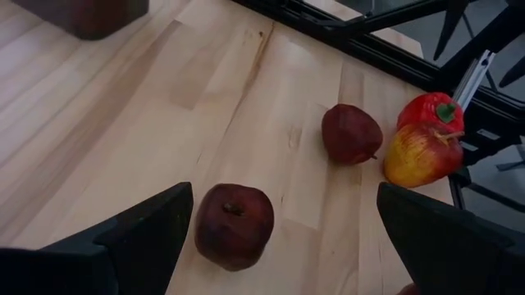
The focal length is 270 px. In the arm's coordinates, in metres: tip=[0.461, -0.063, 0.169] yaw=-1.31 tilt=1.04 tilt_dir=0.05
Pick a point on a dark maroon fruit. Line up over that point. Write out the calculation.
Dark maroon fruit: pixel (234, 236)
Spot straight below the gripper: (229, 262)
Gap right in the image ≈ -0.001 m
Gap up in the image ≈ 0.014 m
Image right, in the arm's axes = (cos(yaw), sin(yaw)) = (cos(-1.31), sin(-1.31)) = (0.258, -0.966)
Image up, in the arm's axes = (-sin(yaw), cos(yaw)) = (0.966, 0.258)
Move = gap right × image right + gap up × image up = -0.001 × (0.258, -0.966) + 0.014 × (0.966, 0.258) = (0.013, 0.005) m
New position = tip + move = (0.461, -0.063) + (0.013, 0.005) = (0.474, -0.058) m
Distance to move = √(0.013² + 0.005²) = 0.014 m
Lined up to begin with (within 0.02 m)? 0.014 < 0.02, so yes
